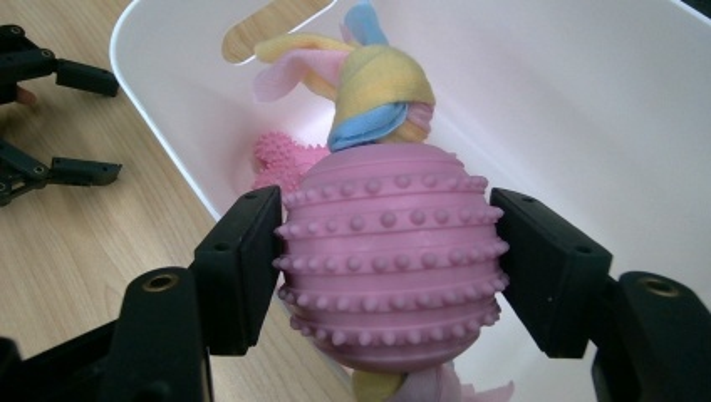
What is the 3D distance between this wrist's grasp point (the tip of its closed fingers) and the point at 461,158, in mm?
180

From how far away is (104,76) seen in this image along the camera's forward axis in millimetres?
291

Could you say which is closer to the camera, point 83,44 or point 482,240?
point 482,240

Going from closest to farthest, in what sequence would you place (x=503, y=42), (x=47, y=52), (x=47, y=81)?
(x=503, y=42) < (x=47, y=52) < (x=47, y=81)

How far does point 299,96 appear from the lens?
26.6 cm

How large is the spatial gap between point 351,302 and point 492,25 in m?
0.20

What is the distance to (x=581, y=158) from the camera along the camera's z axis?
0.718 feet

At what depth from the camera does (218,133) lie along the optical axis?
0.744ft

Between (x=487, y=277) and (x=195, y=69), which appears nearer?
(x=487, y=277)

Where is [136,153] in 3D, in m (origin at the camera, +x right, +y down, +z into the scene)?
(-0.175, -0.038, 0.291)

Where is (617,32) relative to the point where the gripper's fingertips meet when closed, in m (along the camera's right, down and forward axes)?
(0.109, -0.082, 0.050)

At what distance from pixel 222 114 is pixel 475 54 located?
0.539 feet

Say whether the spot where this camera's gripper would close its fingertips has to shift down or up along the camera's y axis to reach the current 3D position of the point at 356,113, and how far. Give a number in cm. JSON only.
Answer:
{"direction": "up", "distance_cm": 2.9}

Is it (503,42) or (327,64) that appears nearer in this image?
(327,64)

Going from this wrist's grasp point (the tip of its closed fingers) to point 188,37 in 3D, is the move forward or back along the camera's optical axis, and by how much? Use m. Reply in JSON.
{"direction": "forward", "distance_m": 0.062}

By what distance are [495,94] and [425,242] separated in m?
0.20

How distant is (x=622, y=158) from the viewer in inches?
7.78

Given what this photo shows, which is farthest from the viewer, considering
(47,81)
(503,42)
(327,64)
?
(47,81)

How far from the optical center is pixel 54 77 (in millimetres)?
316

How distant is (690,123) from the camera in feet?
0.53

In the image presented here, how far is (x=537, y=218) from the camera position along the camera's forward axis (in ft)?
0.27

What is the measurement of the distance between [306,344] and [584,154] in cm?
21.0

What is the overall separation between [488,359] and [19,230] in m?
0.35

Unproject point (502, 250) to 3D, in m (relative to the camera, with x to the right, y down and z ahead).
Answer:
(0.032, 0.011, 0.080)

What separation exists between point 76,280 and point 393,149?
0.28 m

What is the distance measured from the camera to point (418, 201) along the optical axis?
0.244 feet

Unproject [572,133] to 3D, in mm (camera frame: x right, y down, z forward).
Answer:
(128, -40, 214)
